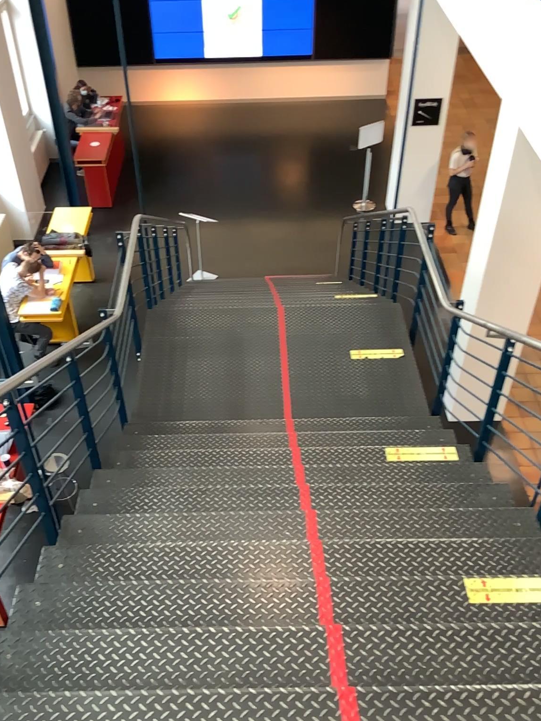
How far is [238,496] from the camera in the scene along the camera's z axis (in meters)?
3.77

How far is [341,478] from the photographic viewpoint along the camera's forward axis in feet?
13.2

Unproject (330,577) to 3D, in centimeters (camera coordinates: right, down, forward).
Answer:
(23, 85, 293)

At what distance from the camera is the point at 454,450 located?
14.3 feet

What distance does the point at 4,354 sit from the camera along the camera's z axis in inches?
114

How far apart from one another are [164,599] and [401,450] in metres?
2.07

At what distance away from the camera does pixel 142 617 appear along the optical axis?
2.58 metres

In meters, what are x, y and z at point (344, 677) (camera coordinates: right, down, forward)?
(0.23, 0.96, 2.27)

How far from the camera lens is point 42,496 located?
10.6ft

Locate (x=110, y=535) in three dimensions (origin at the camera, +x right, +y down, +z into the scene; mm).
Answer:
(-708, 777, 3294)

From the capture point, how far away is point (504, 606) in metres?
2.66

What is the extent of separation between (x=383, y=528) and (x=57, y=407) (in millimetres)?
1612

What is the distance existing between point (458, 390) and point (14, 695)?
3.27 meters

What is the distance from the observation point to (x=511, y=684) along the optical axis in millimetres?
2196

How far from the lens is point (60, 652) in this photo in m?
2.36
